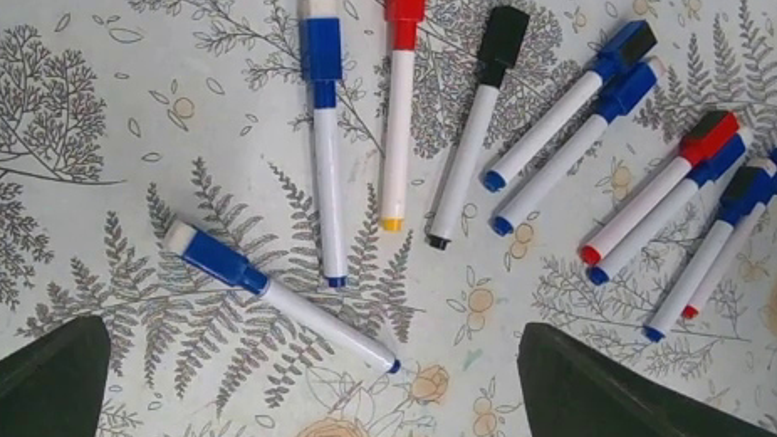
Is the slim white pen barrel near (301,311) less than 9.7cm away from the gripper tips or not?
nope

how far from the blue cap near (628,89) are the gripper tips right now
The fingertips are 24.1cm from the blue cap near (628,89).

